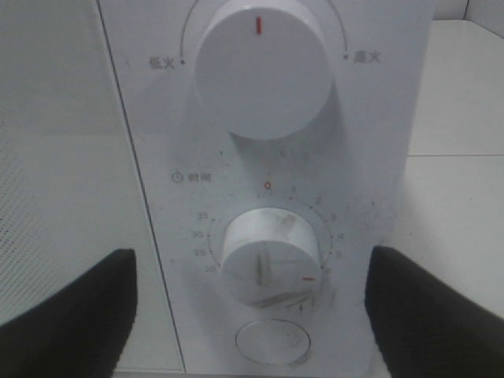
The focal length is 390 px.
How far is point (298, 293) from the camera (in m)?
0.15
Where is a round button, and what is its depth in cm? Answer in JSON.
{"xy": [273, 342], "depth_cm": 19.0}
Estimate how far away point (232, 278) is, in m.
0.15
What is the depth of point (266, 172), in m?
0.14
